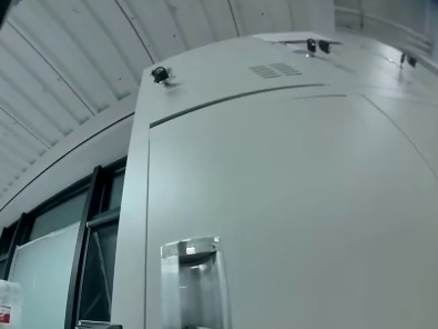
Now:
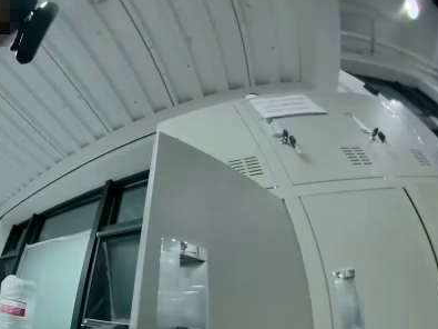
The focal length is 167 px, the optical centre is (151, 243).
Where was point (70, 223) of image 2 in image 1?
[59, 219]
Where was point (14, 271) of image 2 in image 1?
[6, 276]
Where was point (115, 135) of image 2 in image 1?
[101, 116]
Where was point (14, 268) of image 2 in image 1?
[6, 272]
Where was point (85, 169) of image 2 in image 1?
[71, 157]
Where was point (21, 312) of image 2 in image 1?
[5, 318]
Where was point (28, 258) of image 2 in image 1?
[19, 260]
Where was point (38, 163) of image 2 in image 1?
[22, 158]
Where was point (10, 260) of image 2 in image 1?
[1, 265]
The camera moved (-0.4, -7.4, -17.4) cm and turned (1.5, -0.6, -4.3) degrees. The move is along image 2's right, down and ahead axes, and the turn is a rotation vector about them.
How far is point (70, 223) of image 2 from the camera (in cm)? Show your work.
Match in image 1: (59, 219)
Lens distortion: too large to triangulate
Depth ≈ 212.4 cm
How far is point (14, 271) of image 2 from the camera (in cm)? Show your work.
Match in image 1: (6, 276)
Lens distortion: too large to triangulate
Depth ≈ 214.7 cm
